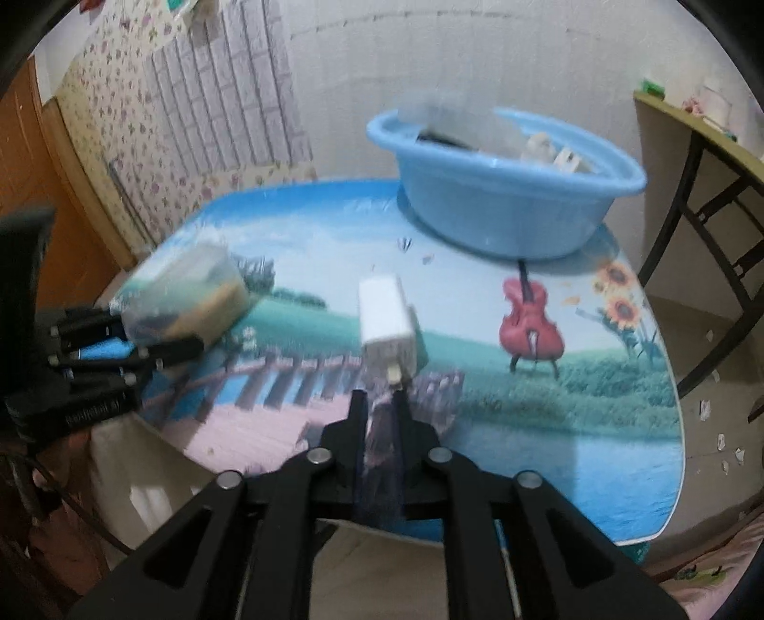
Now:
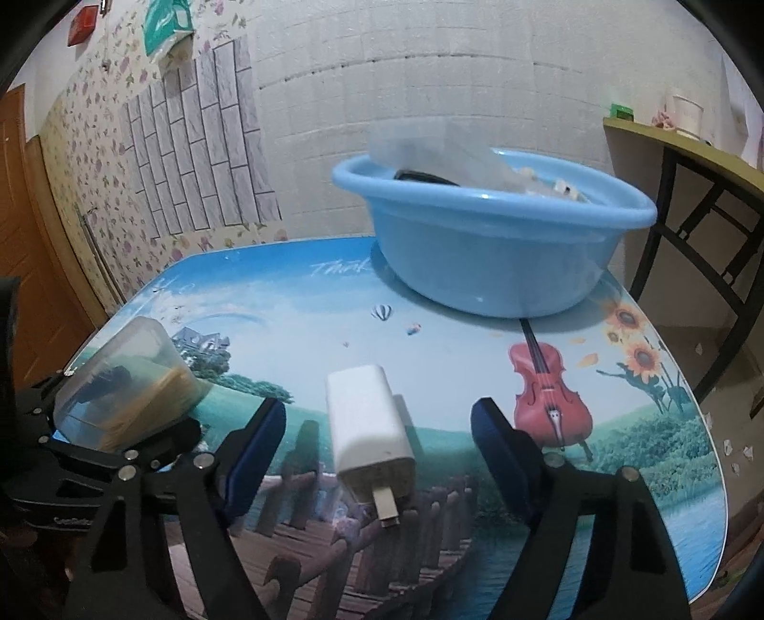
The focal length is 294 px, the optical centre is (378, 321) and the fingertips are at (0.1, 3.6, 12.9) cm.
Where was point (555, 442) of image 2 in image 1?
[529, 356]
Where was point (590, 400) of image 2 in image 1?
[566, 332]
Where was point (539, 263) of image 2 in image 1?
[536, 216]
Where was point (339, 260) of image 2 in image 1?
[368, 198]
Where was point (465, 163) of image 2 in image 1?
[478, 132]
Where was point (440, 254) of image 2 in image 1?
[451, 200]
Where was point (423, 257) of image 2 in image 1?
[438, 201]
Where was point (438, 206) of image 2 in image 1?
[450, 167]
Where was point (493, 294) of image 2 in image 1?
[495, 237]
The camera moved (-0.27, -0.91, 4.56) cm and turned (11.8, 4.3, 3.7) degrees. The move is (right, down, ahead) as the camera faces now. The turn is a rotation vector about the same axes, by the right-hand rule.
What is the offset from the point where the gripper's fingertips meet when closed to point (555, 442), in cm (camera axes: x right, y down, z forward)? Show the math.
Match in image 1: (529, 356)
Lens distortion: too large to triangulate
Estimated depth ≈ 11.2 cm
Right of the camera ≈ 8.3 cm
Down from the camera ≈ 5.7 cm
Offset = (right, down, depth) - fingertips = (8.3, 5.7, 11.2) - (0.1, 3.6, 12.9) = (8.2, 2.1, -1.7) cm
Between the fingers? no
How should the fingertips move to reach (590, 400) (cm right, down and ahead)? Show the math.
Match in image 1: (566, 332)
Lens distortion: too large to triangulate
Estimated depth ≈ 12.5 cm
Right of the camera ≈ 11.5 cm
Down from the camera ≈ 4.3 cm
Offset = (right, down, depth) - fingertips = (11.5, 4.3, 12.5) - (0.1, 3.6, 12.9) = (11.4, 0.7, -0.4) cm
Between the fingers? no
